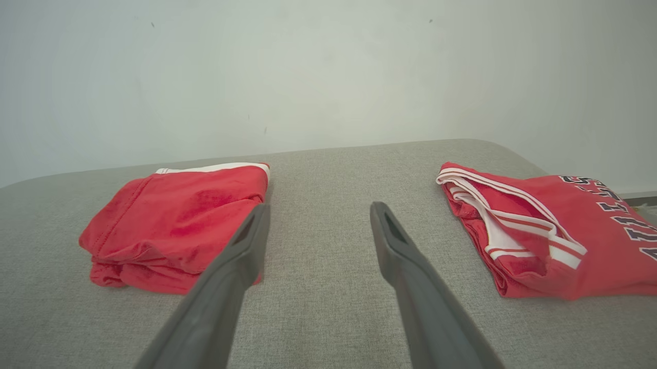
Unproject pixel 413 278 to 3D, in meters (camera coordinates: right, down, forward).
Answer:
(0.025, 0.022, 0.074)

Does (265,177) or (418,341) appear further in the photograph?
(265,177)

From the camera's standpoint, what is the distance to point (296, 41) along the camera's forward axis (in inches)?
21.01

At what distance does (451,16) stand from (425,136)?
10.05 inches

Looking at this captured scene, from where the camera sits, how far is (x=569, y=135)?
0.650 metres

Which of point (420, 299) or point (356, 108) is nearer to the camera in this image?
point (420, 299)

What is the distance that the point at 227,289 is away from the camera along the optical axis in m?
0.071

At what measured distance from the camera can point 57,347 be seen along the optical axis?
18.4cm

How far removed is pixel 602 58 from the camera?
553mm

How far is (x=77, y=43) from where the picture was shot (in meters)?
0.519

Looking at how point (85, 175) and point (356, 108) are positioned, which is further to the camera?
point (356, 108)

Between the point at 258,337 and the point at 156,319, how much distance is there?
88 millimetres

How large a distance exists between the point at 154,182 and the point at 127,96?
47.1 cm

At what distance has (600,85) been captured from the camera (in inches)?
22.98

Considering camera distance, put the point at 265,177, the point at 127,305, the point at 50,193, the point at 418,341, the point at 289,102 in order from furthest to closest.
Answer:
the point at 289,102, the point at 50,193, the point at 265,177, the point at 127,305, the point at 418,341

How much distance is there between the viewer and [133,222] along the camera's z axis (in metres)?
0.234

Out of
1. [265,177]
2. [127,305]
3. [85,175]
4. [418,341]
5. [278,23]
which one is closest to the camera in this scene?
[418,341]

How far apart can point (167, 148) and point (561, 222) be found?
0.778m

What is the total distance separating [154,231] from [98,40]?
23.13 inches

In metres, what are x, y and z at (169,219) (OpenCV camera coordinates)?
(-0.152, 0.015, 0.237)

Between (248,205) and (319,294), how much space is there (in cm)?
11.3

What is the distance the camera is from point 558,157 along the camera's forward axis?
68.1 cm

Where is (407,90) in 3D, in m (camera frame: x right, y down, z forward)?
(0.184, -0.266, 0.588)
